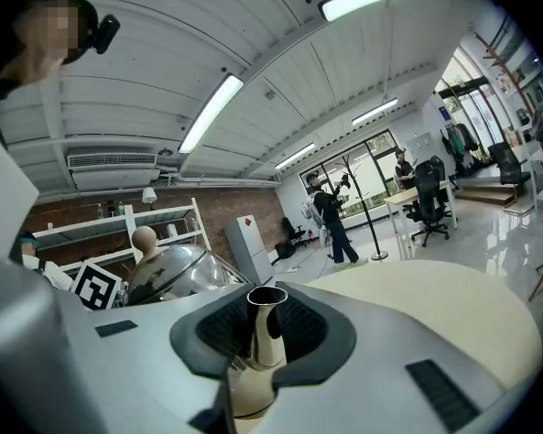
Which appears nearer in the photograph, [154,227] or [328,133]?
[154,227]

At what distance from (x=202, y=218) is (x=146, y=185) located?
1326 mm

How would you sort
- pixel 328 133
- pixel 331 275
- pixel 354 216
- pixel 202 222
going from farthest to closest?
pixel 354 216, pixel 328 133, pixel 202 222, pixel 331 275

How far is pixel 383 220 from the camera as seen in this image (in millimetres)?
3657

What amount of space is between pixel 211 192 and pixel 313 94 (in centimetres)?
304.8

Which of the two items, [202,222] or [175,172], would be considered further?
[202,222]

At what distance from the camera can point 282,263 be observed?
149.48 inches

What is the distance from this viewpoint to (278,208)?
5385 millimetres

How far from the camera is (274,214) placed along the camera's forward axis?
4.992 m

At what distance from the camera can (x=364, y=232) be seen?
3.479 m

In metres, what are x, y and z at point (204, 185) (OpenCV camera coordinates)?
(-1.481, -0.703, 2.839)

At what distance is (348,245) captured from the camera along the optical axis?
2.090 meters

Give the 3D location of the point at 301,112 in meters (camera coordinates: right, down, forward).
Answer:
(0.606, -2.060, 2.308)

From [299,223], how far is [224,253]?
315.1 centimetres

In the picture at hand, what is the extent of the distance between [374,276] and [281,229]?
4.447 m

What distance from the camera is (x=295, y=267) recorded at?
304.0 cm

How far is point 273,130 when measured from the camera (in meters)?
2.630

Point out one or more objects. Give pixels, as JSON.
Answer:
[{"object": "chrome spout", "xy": [266, 327]}, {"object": "tan lid knob", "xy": [144, 241]}]
